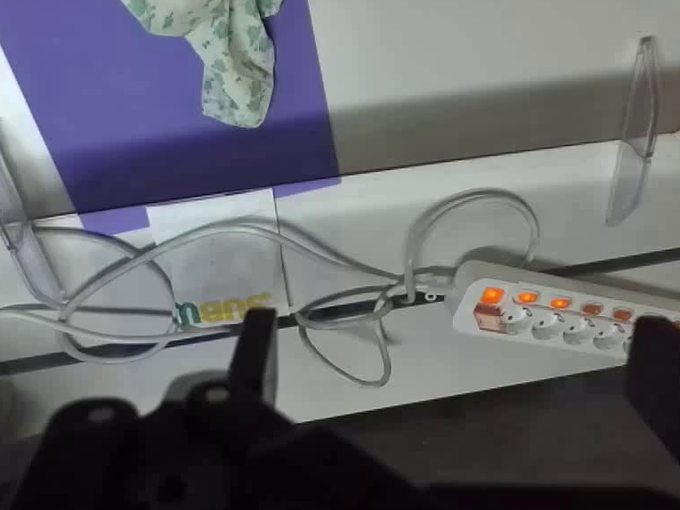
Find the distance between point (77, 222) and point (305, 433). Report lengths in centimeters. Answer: 59.5
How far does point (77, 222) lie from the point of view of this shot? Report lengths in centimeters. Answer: 63.4
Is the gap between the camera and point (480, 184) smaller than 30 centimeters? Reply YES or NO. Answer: NO
